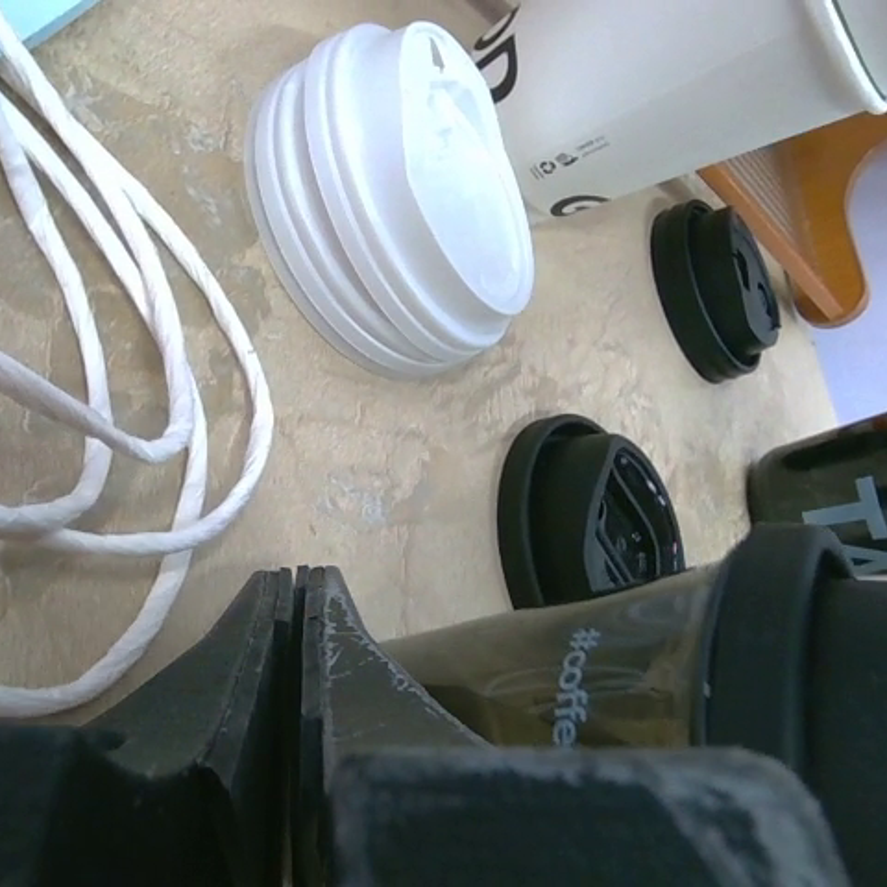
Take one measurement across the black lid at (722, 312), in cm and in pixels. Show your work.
Physical size ≈ 8.5 cm
Edge pixels: (686, 204), (743, 374)
Apparent size = sqrt((743 - 686)^2 + (374 - 204)^2) = 179 px
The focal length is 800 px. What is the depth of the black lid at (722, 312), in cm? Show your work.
Depth = focal length * physical size / apparent size = 800 * 8.5 / 179 = 38.0 cm
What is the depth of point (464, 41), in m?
0.281
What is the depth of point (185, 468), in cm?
15.8
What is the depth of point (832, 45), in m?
0.189
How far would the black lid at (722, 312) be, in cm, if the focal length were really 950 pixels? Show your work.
Depth = focal length * physical size / apparent size = 950 * 8.5 / 179 = 45.1 cm
